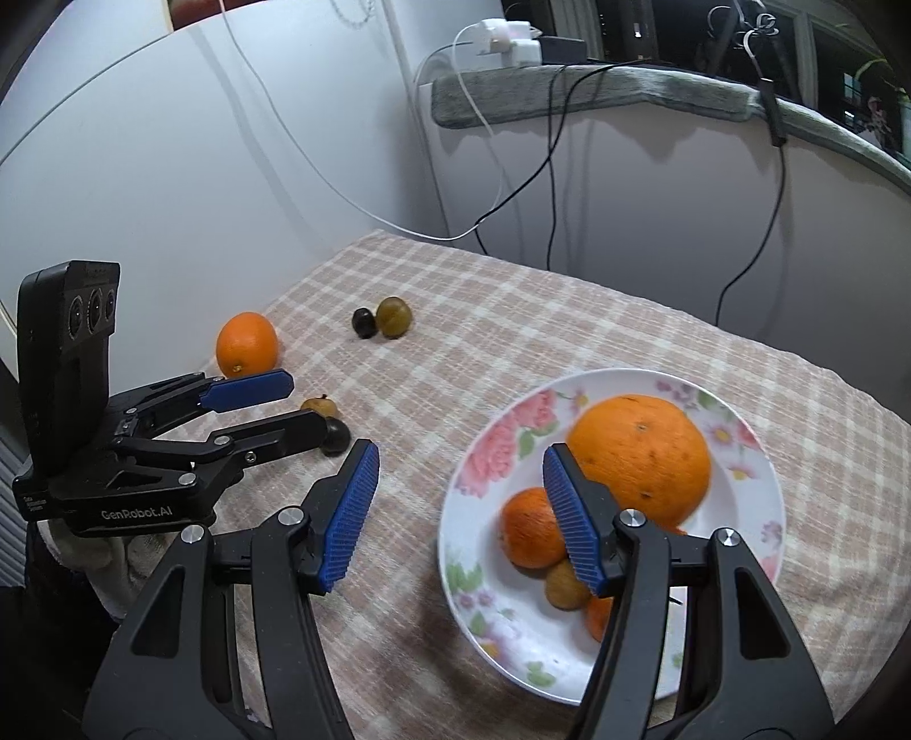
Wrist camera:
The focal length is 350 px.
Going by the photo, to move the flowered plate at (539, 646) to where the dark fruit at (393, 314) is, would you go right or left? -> Left
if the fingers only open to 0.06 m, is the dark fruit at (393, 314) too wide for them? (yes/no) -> No
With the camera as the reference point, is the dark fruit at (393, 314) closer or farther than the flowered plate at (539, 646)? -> Farther
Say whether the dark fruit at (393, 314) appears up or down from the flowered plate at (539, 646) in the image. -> Up
